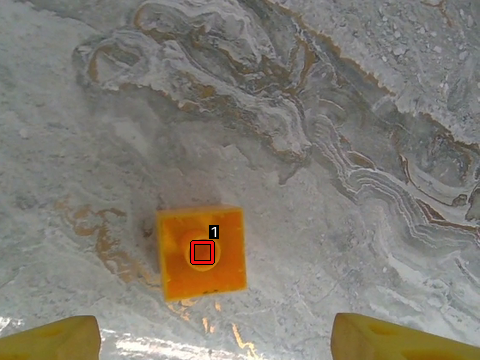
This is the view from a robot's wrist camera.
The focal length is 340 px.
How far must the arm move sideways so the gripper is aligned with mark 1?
0.5 cm to the left
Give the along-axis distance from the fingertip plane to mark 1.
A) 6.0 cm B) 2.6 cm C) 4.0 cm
C
